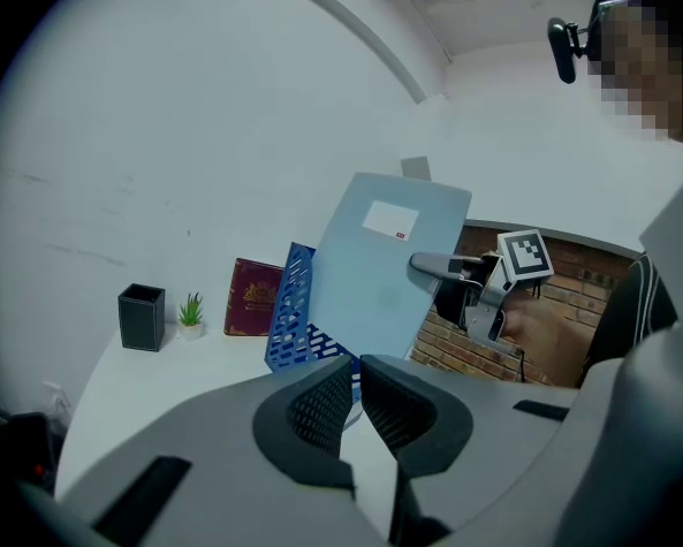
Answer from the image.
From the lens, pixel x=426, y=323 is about 850 millimeters away.
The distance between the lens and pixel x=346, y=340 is 286 millimeters.
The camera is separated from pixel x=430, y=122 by 753 millimeters.
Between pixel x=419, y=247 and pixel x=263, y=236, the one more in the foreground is pixel x=419, y=247.
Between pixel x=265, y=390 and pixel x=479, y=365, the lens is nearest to pixel x=265, y=390.
